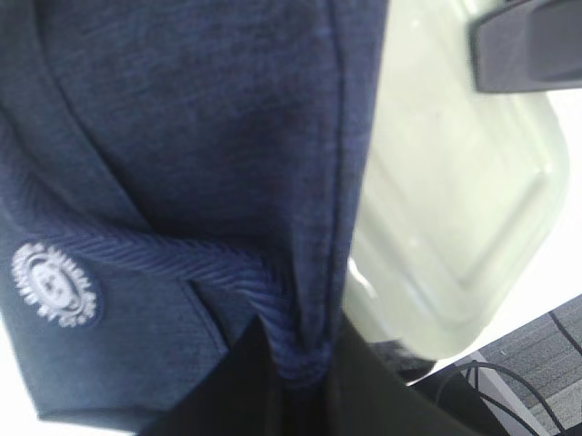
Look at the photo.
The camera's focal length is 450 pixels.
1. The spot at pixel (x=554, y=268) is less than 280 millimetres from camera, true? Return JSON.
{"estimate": false}
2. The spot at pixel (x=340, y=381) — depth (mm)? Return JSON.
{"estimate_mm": 76}
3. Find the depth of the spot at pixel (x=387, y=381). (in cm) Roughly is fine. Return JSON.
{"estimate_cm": 8}
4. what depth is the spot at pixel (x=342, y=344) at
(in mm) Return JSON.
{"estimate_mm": 89}
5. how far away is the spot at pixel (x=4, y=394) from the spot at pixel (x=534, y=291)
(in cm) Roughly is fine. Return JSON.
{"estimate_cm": 40}
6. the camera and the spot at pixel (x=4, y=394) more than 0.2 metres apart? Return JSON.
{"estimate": true}
